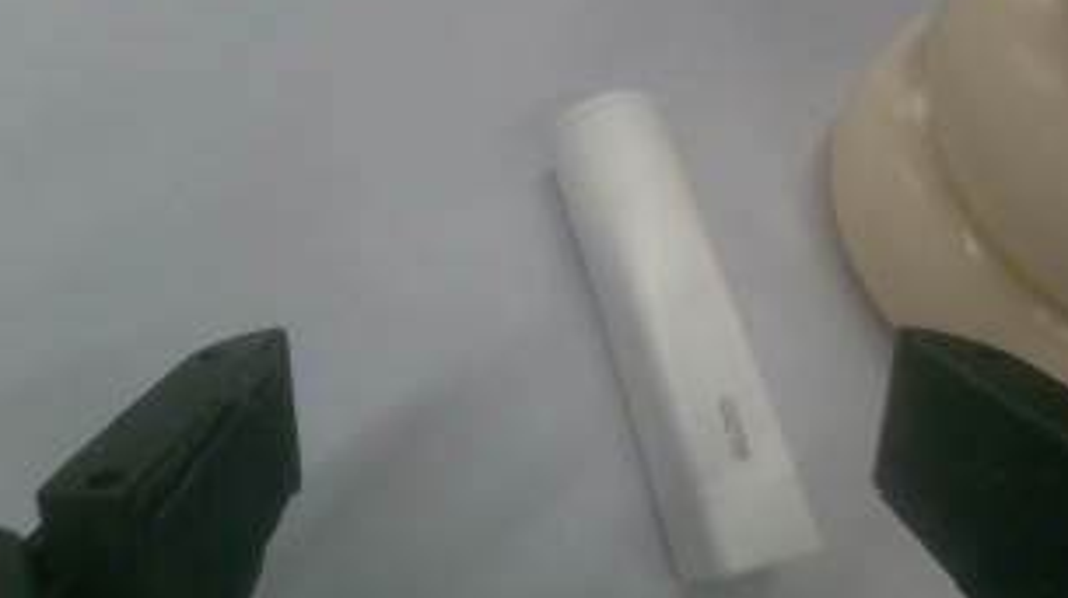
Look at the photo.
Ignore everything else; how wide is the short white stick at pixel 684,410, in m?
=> 0.023 m.
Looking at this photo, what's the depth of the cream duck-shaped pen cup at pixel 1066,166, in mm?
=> 113 mm.
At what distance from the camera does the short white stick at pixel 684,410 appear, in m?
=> 0.125 m.
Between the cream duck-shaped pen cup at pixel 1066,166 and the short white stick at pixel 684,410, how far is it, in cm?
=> 6.8 cm.
